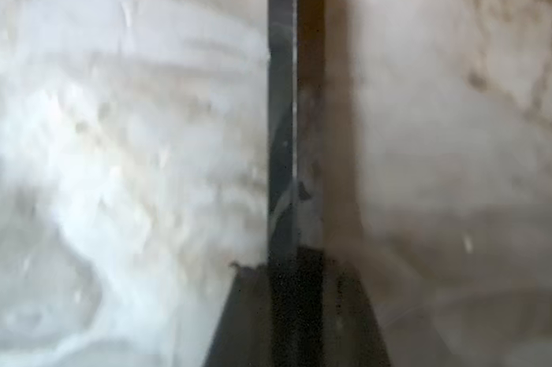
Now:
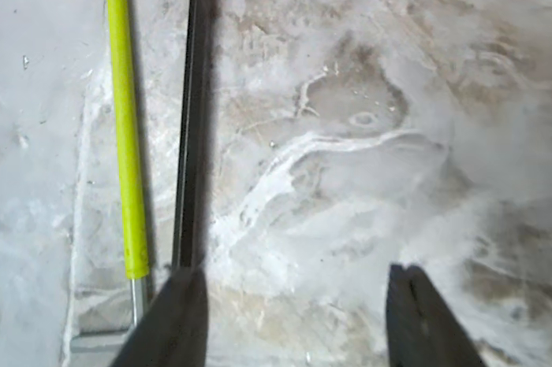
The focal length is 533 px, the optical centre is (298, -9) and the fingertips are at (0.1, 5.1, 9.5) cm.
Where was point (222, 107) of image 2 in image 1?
out of view
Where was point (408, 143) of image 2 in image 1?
[106, 356]
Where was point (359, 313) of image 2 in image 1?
out of view
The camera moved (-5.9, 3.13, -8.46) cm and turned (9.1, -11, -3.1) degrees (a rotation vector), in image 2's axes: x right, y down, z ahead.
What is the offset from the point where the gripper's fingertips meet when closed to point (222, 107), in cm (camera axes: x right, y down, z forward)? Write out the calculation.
Match in image 1: out of view, so can't triangulate
Depth by eye ~ 20.0 cm
Right of the camera ~ -2.9 cm
Down from the camera ~ 4.1 cm
From the fingertips = (right, down, depth) - fingertips = (-2.9, 4.1, 20.0) - (0.1, 5.1, 9.5) = (-3.0, -1.0, 10.5) cm
Between the fingers? no
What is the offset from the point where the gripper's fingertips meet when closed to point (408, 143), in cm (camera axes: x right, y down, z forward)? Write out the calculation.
Match in image 1: (106, 356)
Lens distortion: small
With the camera's turn undone = (106, 356) rotated by (-9.1, 11, 3.1) degrees = (176, 461)
Disparity in y = 461 - 143 = 318 px
Pixels from centre = 461 - (-9) = 470 px
Depth = (focal length * move down - pixels from centre * move ahead) / disparity = (533 * 3.13 - 470 * (-8.46)) / 318 = (1668.29 - (-3976.2)) / 318 = 5644.49 / 318 = 17.7 cm
Right of the camera ~ 3.7 cm
Down from the camera ~ 4.7 cm
From the fingertips = (right, down, depth) - fingertips = (3.7, 4.7, 17.7) - (0.1, 5.1, 9.5) = (3.6, -0.4, 8.2) cm
Between the fingers? no
